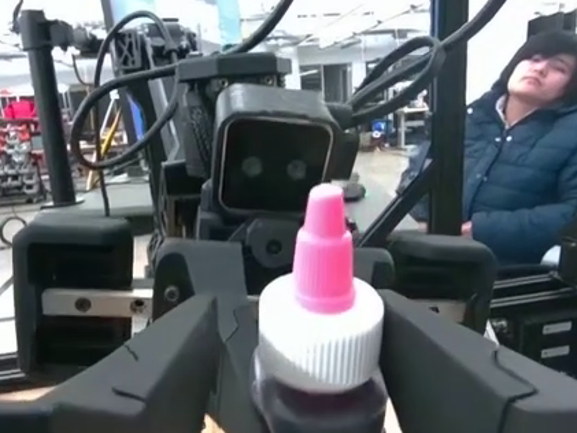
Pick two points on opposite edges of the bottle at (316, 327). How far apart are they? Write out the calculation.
Actual size ≈ 2.5 cm
Opposite edges: (259, 327), (381, 327)
Size in the image = 381 − 259 = 122 px
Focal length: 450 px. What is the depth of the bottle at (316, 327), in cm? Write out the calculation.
Distance from the camera = focal length × actual size / size in the image = 450 × 2.5 / 122 = 9.2 cm
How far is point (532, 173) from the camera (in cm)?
114.2
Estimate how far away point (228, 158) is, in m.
0.175
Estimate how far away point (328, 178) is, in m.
0.184
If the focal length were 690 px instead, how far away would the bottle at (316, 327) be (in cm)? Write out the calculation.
Distance from the camera = focal length × actual size / size in the image = 690 × 2.5 / 122 = 14.1 cm
